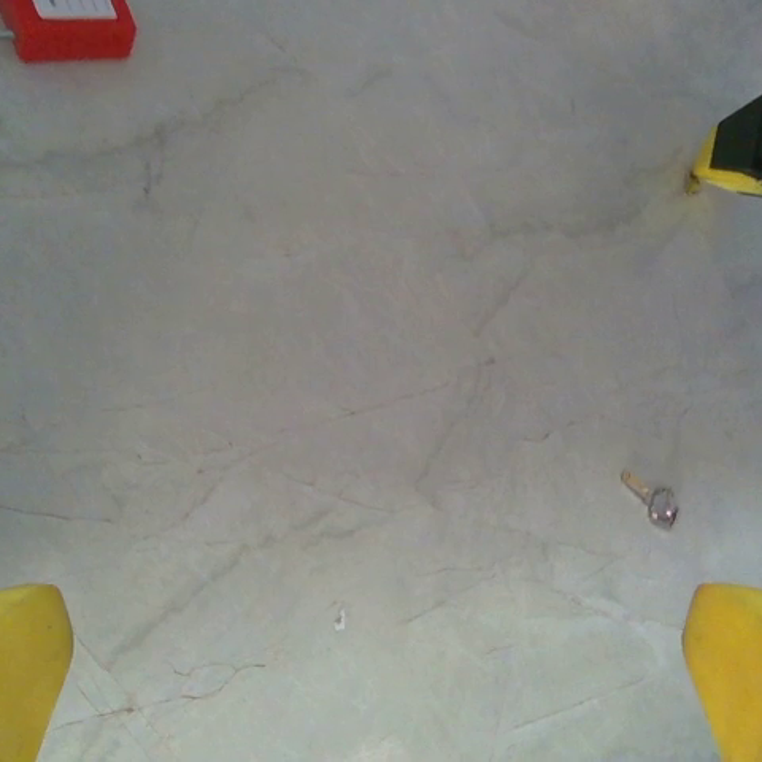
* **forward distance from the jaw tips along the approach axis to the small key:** 0.253 metres.
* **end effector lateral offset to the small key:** Right 0.181 metres.
